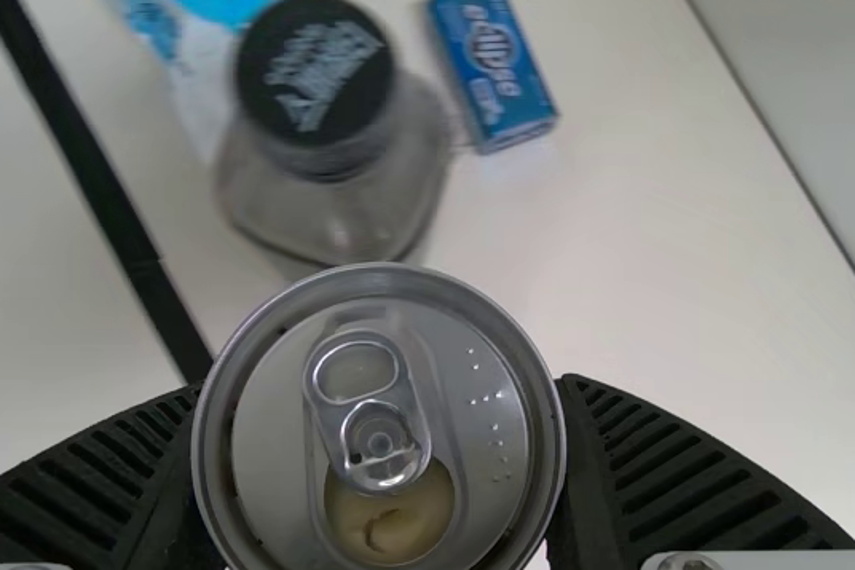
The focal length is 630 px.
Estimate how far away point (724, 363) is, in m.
0.315
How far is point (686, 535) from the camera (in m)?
0.076
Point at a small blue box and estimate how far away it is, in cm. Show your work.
Position in the image: (509, 106)
Opposite edges: (453, 78), (528, 51)
Size in the image = sqrt((528 - 453)**2 + (78 - 51)**2) = 80 px
Actual size ~ 3.9 cm
Depth = focal length * actual size / size in the image = 630 * 3.9 / 80 = 30.7 cm
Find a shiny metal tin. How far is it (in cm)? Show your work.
Position in the image: (457, 393)
Opposite edges: (213, 369), (542, 534)
Size in the image = sqrt((542 - 213)**2 + (534 - 369)**2) = 368 px
Actual size ~ 5.4 cm
Depth = focal length * actual size / size in the image = 630 * 5.4 / 368 = 9.2 cm
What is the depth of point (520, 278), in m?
0.312
